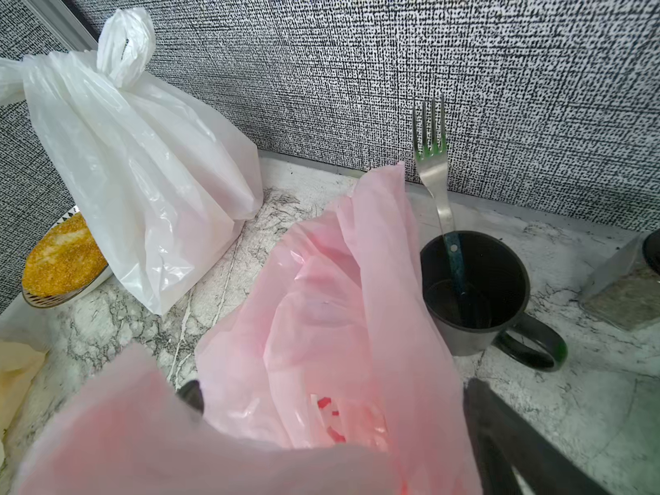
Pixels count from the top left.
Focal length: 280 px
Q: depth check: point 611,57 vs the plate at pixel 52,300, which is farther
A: The plate at pixel 52,300
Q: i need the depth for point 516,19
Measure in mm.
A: 227 mm
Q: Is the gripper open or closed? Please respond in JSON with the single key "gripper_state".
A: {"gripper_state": "open"}
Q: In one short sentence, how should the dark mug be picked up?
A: Grasp it by its handle and keep it upright so that its contents do not tip out.
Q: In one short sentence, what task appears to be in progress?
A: The gripper appears to be handling a pink plastic bag on a marble-patterned surface.
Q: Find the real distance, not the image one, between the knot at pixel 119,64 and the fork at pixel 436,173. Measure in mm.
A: 297 mm
